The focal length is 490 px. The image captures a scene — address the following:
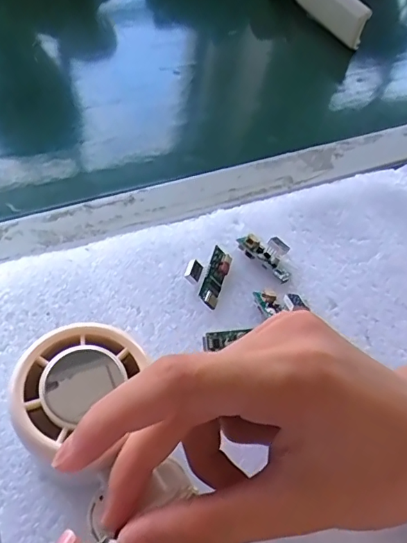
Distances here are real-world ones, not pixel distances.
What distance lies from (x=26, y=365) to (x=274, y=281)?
151 mm

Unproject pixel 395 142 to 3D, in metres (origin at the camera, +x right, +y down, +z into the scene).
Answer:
(0.175, -0.118, 0.442)

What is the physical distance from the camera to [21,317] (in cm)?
26.1

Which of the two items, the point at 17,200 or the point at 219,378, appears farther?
the point at 17,200

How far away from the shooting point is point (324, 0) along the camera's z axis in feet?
1.731

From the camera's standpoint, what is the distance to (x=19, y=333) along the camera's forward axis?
0.255 meters

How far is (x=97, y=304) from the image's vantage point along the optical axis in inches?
10.77

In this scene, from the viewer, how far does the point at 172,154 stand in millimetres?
399

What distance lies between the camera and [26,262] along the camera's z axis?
28.0 centimetres

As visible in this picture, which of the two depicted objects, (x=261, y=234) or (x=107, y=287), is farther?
(x=261, y=234)

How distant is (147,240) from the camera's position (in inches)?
11.88

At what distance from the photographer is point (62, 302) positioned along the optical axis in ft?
0.886

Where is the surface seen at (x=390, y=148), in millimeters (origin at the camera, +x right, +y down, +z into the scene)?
(169, -111, 436)

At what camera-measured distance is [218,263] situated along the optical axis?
289mm

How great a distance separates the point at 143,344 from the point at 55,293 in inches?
2.23

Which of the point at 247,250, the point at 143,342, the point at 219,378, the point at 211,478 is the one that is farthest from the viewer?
the point at 247,250

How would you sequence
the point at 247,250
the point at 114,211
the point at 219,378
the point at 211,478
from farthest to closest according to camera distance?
the point at 114,211, the point at 247,250, the point at 211,478, the point at 219,378

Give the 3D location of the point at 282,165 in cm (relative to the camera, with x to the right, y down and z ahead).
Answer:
(6.6, -8.8, 40.4)

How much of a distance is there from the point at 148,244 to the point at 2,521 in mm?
160

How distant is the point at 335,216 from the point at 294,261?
0.180ft

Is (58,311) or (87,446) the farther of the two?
(58,311)

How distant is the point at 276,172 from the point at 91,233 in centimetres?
15.8

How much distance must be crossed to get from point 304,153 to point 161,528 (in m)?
0.324
